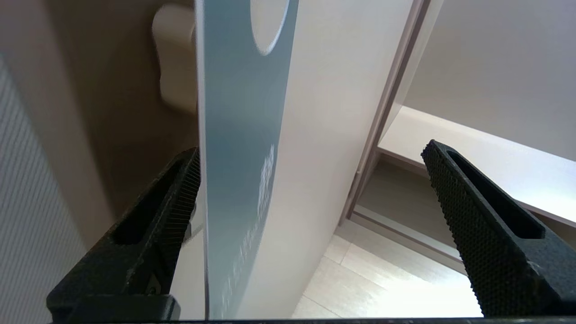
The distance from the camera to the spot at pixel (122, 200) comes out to 5 inches.
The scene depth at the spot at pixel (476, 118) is 52 inches.
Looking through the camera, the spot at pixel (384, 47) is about 26 inches away.
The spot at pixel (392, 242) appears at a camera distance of 49 inches.
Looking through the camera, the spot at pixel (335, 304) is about 40 inches away.
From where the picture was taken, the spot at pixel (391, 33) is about 26 inches away.
